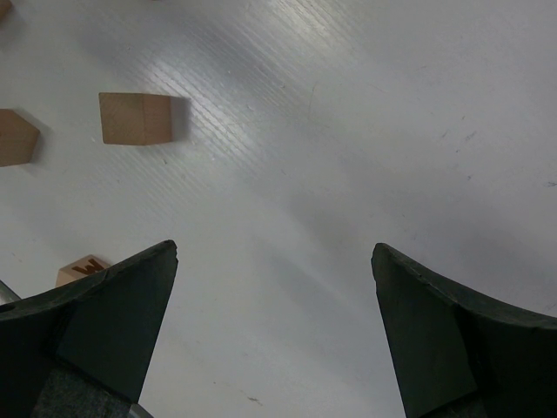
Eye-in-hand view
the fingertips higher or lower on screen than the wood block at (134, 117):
lower
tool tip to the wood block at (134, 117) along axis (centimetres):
8.5
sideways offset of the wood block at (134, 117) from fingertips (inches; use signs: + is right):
-3.3
